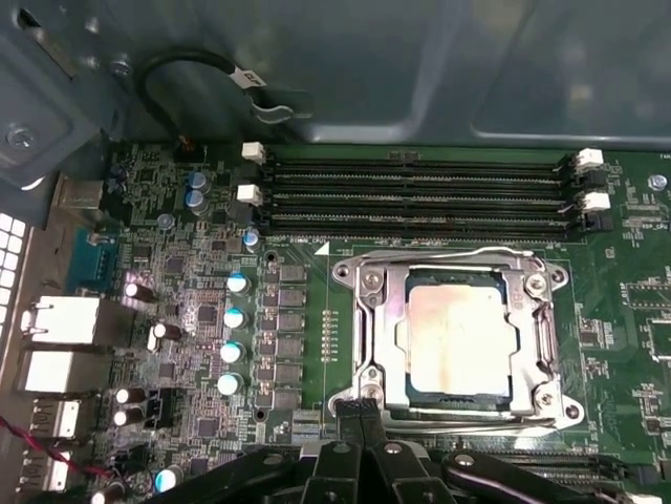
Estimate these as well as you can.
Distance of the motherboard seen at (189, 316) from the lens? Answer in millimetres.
179
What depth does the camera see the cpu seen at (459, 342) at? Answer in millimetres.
167
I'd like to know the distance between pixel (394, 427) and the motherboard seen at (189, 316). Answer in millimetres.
97
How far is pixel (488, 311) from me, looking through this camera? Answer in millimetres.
170
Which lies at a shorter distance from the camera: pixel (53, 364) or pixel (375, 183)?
pixel (53, 364)
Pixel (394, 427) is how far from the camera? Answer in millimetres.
164
